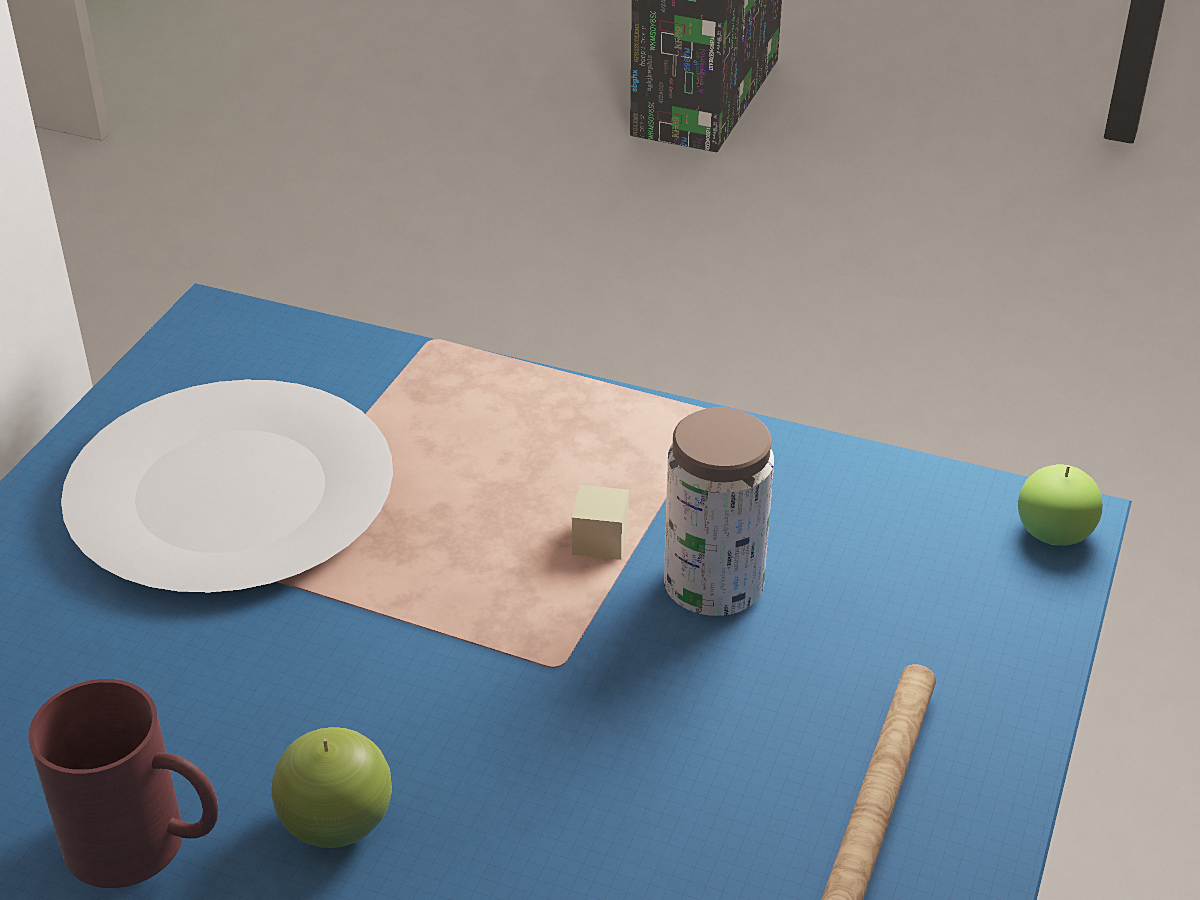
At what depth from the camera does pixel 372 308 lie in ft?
10.012

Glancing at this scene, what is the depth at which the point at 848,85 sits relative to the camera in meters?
3.655

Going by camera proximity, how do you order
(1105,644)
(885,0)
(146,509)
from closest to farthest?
1. (146,509)
2. (1105,644)
3. (885,0)

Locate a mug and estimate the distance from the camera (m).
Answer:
[120,799], 1.118 m

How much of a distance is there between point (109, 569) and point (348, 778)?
327 millimetres

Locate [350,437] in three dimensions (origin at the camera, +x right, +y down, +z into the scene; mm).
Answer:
(-206, -10, 1500)

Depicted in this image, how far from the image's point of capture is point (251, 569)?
54.21 inches

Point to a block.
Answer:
(600, 522)

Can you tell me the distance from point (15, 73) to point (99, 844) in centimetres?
78.8

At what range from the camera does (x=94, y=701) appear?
1.163m

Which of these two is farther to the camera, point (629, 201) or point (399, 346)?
point (629, 201)

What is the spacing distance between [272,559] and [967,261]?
2.029m

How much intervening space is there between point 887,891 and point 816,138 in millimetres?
2499

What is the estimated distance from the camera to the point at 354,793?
3.778 ft

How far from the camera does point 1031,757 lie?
1.252 m

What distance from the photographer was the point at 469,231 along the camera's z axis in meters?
3.236

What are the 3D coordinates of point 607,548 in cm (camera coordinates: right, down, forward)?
(0.6, 7.6, 139.8)

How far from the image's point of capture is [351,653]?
1.328 m

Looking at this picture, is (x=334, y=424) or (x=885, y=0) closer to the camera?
(x=334, y=424)
